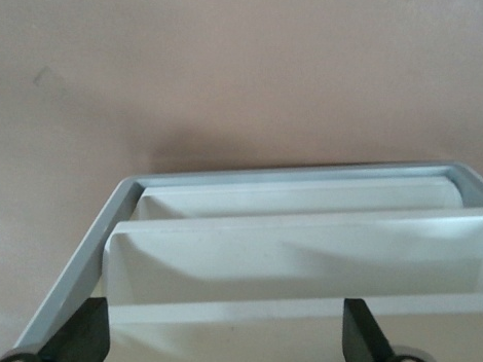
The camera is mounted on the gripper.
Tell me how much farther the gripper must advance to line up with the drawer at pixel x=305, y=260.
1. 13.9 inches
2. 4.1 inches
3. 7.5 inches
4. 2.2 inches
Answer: 2
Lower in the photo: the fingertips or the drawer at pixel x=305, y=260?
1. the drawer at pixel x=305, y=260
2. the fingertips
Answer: 2
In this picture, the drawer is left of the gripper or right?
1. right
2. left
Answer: 1
